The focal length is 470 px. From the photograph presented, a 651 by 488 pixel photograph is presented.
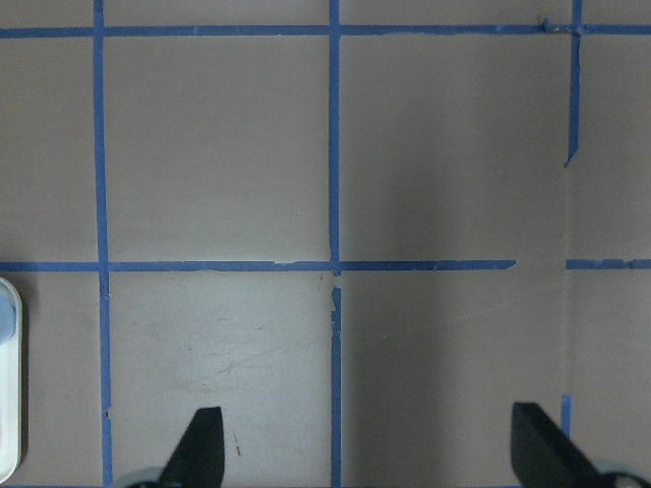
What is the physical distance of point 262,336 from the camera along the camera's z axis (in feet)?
1.61

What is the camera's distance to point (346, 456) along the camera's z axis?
19.58 inches

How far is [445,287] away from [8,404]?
47.0 cm

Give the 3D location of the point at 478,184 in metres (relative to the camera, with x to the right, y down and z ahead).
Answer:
(0.154, -0.063, 0.484)

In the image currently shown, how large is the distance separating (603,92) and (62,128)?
0.56 meters

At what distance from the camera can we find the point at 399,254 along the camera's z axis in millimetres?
488

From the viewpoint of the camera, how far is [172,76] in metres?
0.48

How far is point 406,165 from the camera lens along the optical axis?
0.48m

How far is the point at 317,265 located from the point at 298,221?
50mm

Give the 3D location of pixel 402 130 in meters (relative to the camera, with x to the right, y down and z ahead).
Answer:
(0.076, -0.118, 0.482)

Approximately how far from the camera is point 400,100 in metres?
0.48

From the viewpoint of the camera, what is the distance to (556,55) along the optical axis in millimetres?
478

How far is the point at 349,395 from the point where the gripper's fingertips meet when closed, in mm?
349

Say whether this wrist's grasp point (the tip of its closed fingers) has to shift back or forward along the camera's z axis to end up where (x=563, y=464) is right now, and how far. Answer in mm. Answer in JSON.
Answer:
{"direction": "back", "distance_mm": 48}

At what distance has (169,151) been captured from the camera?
0.48 metres

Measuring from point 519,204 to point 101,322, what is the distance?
450 millimetres

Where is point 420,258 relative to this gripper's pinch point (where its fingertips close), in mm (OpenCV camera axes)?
(83, -44, 328)

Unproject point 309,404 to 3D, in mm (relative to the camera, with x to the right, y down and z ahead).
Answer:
(-20, 166, 495)

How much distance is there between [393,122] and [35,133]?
36.8 cm

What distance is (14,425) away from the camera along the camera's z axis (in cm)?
49.0

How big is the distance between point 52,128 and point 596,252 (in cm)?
57.5

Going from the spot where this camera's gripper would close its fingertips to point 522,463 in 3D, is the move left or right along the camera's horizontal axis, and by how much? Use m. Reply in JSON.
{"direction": "right", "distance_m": 0.044}
